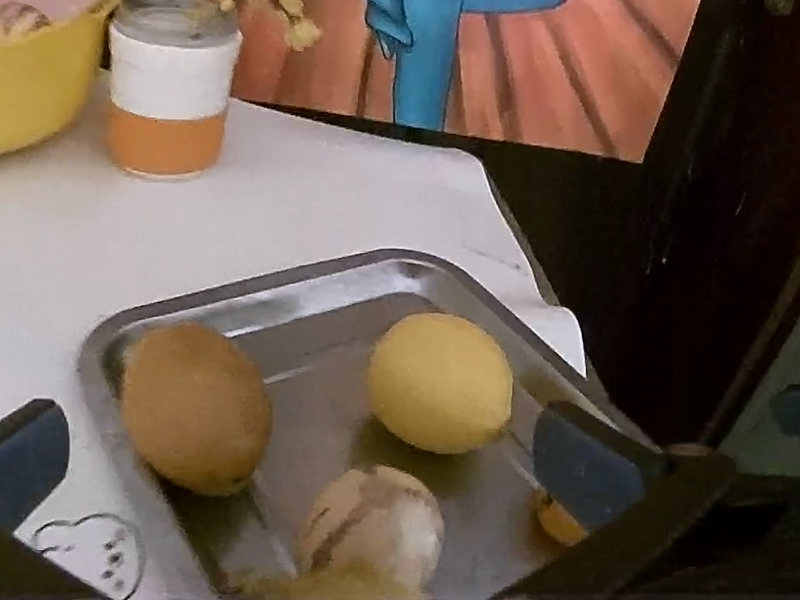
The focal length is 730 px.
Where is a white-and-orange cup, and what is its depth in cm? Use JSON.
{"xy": [170, 85], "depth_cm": 43.4}
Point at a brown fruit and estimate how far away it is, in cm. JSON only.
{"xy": [198, 409], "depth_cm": 25.0}
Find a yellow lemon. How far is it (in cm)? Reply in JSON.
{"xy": [440, 382], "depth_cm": 27.4}
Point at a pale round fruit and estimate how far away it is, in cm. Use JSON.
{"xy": [371, 527], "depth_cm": 21.8}
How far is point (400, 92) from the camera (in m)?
0.84
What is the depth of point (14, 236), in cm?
38.9
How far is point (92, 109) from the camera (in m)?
0.54
